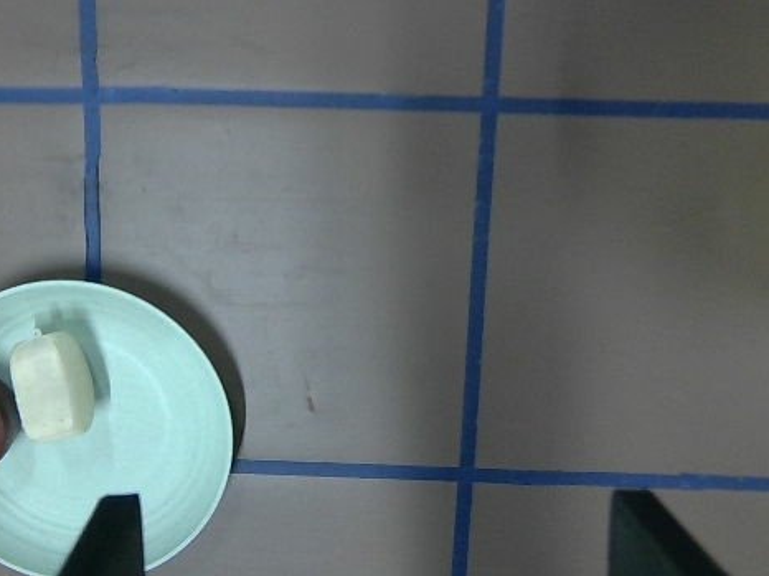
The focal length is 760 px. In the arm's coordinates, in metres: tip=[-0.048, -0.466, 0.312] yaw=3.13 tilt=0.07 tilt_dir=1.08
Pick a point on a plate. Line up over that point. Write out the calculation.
Plate: at (159, 441)
Going straight down, the gripper lands at: (347, 243)
Offset right in the picture ≈ -0.123 m
Offset up in the picture ≈ -0.130 m
Picture right, in the arm's axes = (cos(yaw), sin(yaw)) = (cos(3.13), sin(3.13)) = (-1.000, 0.012)
Picture up, in the arm's axes = (-sin(yaw), cos(yaw)) = (-0.012, -1.000)
Move = offset right * picture right + offset up * picture up = -0.123 * (-1.000, 0.012) + (-0.130) * (-0.012, -1.000) = (0.125, 0.129) m
New position = tip + move = (-0.048, -0.466) + (0.125, 0.129) = (0.077, -0.337) m
Length of the move = sqrt(0.125^2 + 0.129^2) = 0.180 m
Lined up already (within 0.02 m)? 0.180 >= 0.02, so no
